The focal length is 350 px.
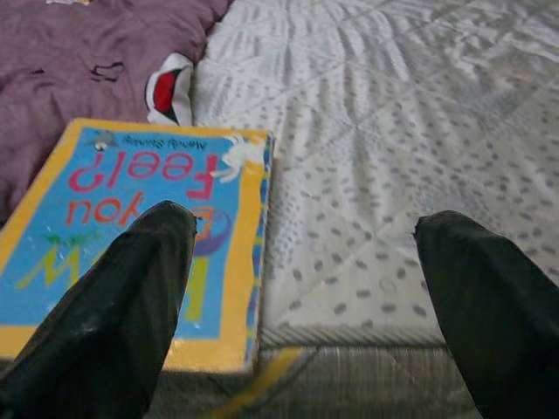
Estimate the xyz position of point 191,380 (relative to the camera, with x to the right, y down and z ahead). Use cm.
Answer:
(-4.9, 9.5, 19.5)

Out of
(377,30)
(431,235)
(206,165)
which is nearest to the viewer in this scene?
(431,235)

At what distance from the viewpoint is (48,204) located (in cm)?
23.9

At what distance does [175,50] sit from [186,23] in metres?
0.126

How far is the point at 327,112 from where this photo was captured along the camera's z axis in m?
0.360

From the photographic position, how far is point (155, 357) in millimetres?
73

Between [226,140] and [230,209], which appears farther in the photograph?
[226,140]

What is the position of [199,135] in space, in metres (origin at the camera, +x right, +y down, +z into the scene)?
(-0.066, -0.058, 0.286)

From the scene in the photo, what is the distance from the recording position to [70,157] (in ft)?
0.872

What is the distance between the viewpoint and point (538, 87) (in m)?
0.379

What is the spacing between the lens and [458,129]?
33.0cm

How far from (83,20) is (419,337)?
578 mm

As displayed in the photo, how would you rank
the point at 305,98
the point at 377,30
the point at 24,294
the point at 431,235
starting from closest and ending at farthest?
1. the point at 431,235
2. the point at 24,294
3. the point at 305,98
4. the point at 377,30

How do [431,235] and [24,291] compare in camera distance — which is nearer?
[431,235]

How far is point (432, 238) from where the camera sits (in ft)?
0.303

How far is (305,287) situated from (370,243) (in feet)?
0.186

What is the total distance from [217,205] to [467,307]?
189mm

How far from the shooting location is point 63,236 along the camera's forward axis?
0.225 meters

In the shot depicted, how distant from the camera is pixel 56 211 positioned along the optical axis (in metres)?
0.236

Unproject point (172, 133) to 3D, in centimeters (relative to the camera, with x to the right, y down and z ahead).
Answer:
(-8.8, -6.0, 28.6)

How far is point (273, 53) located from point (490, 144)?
0.930 ft

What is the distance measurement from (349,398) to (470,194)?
174 mm

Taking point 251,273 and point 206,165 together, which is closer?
point 251,273
